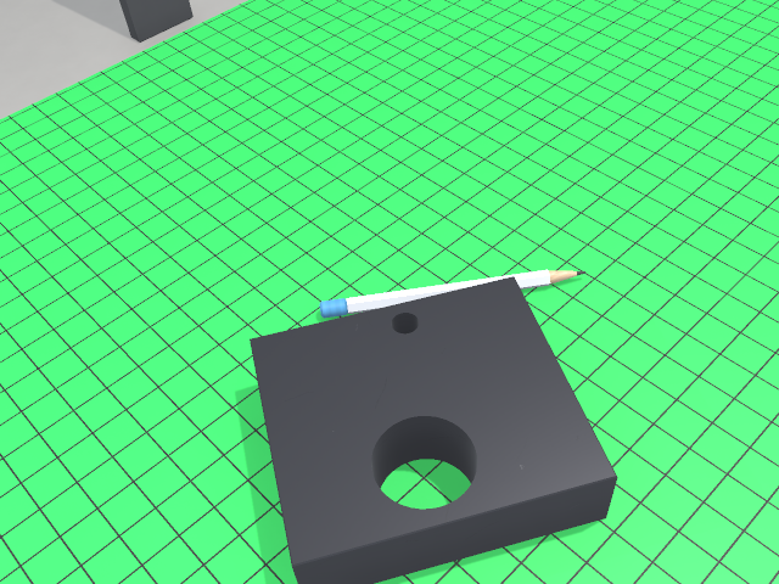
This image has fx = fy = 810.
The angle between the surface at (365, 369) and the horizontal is 0°.
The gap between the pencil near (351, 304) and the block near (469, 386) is 0.6 inches.
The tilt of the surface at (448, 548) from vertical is 0°.
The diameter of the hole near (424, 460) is 1.5 inches.
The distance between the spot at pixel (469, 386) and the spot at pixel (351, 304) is 3.4 inches.
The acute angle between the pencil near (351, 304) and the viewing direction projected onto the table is 86°.
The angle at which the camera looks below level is 47°.
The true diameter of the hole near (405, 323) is 0.4 inches.
